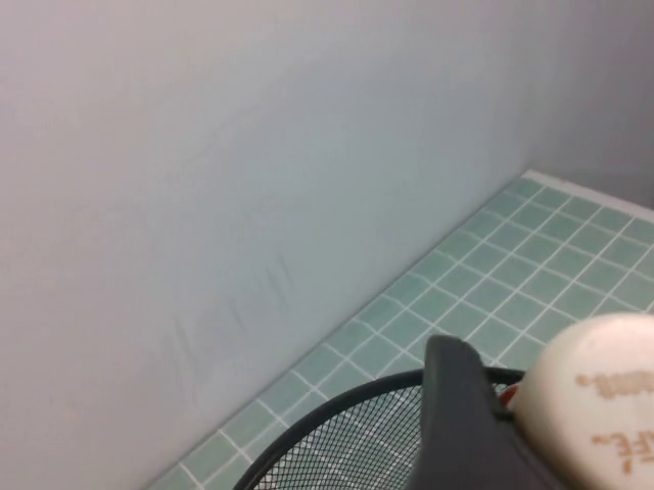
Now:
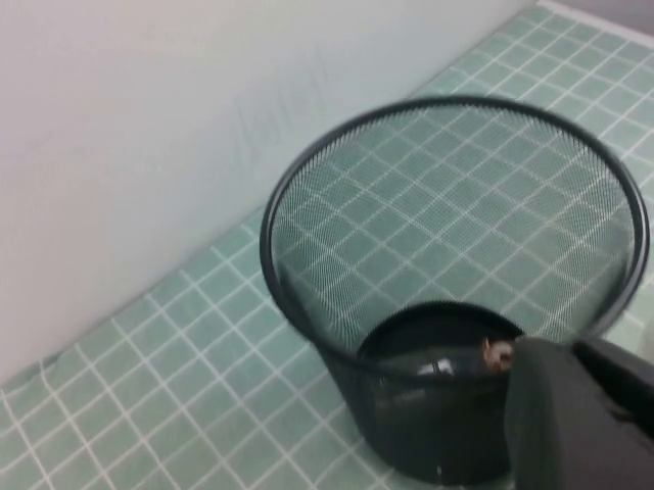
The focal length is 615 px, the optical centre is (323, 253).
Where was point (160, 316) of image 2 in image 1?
out of view
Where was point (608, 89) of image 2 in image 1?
[621, 278]
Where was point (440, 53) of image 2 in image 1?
[422, 233]
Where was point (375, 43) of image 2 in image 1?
[348, 233]
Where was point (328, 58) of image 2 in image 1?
[294, 256]
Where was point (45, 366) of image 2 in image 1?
out of view
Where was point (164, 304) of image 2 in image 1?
out of view
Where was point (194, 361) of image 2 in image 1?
out of view
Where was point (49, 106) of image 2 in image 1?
out of view
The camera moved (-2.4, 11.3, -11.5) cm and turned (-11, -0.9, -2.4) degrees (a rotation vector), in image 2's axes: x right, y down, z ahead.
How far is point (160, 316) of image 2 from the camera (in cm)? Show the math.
In image 1: out of view, so can't triangulate
Estimated depth ≈ 73.5 cm
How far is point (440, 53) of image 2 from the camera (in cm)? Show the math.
In image 1: (422, 233)
Lens distortion: small
Corrected for the turn = (422, 233) rotated by (11, 0.9, 2.4) degrees = (438, 117)
Parallax in y = 117 − 53 = 64 px
Pixels from centre = 117 − 253 = -136 px
Depth = (focal length × move down − pixels from centre × move ahead) ÷ parallax = (615 × 11.3 − (-136) × (-11.5)) ÷ 64 = (6949.5 − 1564) ÷ 64 = 5385.5 ÷ 64 = 84.1 cm
